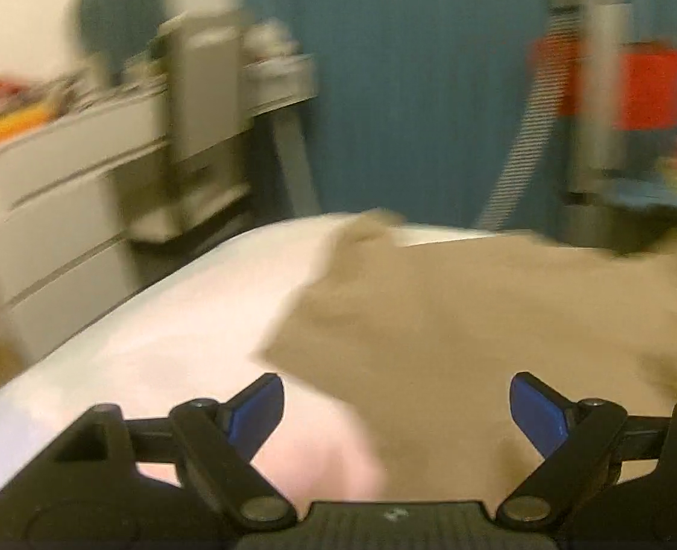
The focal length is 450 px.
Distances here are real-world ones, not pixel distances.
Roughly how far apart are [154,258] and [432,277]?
996 mm

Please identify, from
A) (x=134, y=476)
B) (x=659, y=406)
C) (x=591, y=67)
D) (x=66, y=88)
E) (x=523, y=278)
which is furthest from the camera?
(x=66, y=88)

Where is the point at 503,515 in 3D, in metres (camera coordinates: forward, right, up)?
(0.054, 0.023, -0.035)

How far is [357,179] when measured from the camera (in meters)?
1.60

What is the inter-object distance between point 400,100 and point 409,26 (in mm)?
250

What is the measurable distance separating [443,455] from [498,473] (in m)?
0.03

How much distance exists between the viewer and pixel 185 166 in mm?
1032

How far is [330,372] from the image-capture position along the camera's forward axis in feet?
0.89

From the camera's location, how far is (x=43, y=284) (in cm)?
86.4

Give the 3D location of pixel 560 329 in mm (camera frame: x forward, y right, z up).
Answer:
(266, 144, -36)

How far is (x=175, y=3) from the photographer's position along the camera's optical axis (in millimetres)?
1325

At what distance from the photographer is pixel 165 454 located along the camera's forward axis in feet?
0.29

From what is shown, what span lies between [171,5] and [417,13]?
2.784 feet

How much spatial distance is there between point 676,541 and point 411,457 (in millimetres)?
187

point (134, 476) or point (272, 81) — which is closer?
point (134, 476)

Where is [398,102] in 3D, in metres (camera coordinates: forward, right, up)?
(1.385, 0.187, 0.564)

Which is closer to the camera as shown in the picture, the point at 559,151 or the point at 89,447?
the point at 89,447

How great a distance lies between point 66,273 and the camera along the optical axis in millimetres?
911

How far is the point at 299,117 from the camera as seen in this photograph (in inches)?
63.16

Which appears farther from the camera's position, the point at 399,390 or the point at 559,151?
the point at 559,151

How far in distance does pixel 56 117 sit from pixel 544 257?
3.471 ft

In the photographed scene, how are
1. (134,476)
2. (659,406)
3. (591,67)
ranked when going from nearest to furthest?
(134,476)
(659,406)
(591,67)

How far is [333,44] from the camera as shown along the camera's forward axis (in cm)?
140.6
